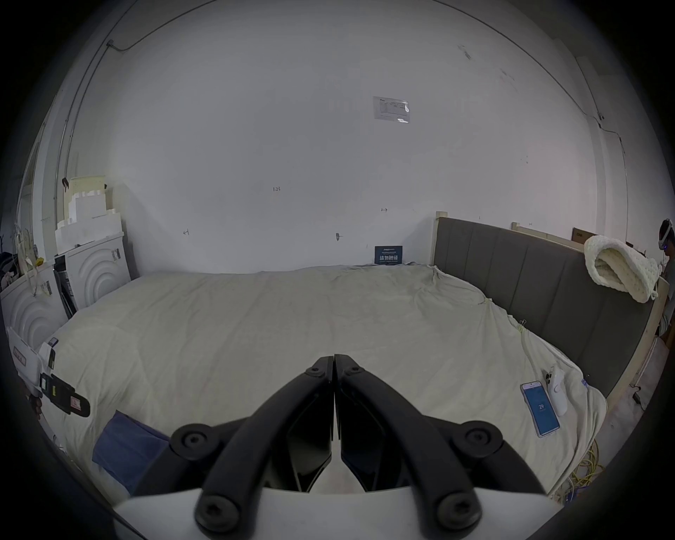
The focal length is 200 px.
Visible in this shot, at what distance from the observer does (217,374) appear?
1.234 feet

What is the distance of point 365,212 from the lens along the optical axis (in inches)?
43.68

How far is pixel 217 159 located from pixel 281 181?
437 millimetres

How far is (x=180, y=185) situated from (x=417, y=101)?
1590 mm

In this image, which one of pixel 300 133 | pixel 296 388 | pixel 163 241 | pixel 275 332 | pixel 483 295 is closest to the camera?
pixel 296 388

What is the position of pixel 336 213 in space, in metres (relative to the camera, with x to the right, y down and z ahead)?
(-0.005, -0.322, 1.099)

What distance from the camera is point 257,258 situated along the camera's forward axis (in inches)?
44.68

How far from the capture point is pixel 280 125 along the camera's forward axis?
904mm

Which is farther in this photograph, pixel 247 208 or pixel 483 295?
pixel 247 208

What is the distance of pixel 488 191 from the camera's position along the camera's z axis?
3.617 feet

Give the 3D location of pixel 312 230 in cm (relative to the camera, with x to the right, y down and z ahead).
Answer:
(-14.7, -22.8, 111.5)

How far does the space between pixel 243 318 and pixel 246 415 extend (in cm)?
37.1

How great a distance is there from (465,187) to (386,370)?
127.5 centimetres

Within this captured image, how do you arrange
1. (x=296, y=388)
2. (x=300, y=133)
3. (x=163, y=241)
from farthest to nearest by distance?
(x=163, y=241) > (x=300, y=133) > (x=296, y=388)

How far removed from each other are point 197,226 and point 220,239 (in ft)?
0.615

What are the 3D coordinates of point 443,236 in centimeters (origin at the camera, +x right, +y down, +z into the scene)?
(58.3, -19.1, 100.0)

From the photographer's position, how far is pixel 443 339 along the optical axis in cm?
48.5

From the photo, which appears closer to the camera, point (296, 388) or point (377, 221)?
point (296, 388)

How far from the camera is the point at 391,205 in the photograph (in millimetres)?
1107

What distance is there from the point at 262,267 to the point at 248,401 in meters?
0.918

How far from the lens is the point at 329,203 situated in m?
1.078

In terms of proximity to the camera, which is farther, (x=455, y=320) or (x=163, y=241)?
(x=163, y=241)

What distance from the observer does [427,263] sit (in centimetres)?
122.9
